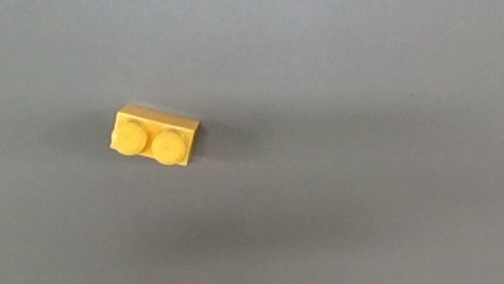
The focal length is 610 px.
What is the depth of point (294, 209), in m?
0.55
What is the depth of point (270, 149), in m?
0.53
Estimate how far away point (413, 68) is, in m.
0.53
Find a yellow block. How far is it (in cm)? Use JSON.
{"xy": [148, 134], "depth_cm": 48.2}
